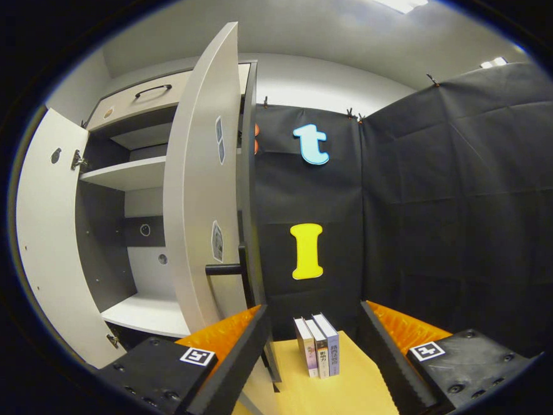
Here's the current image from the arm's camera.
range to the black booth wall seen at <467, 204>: 0.459 meters.
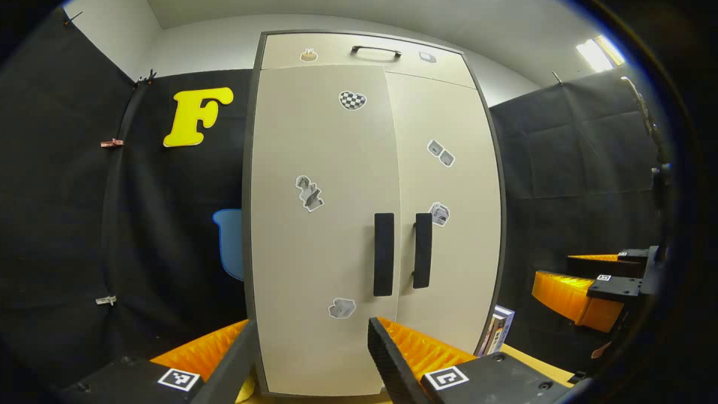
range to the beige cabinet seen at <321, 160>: 0.422 meters.
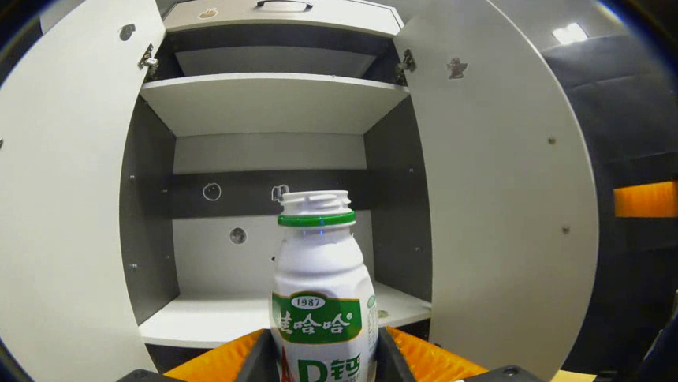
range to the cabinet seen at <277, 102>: 0.483 meters.
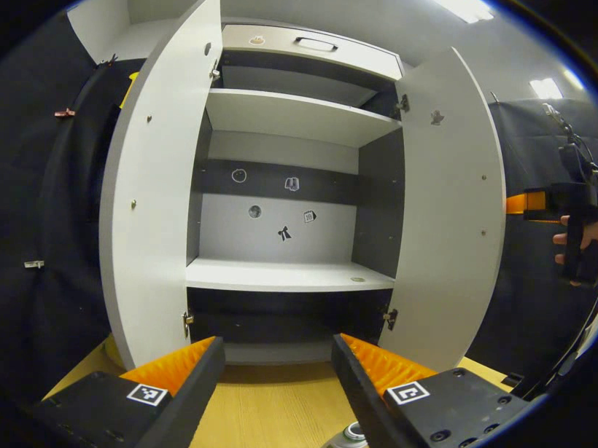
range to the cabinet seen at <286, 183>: 0.737 meters.
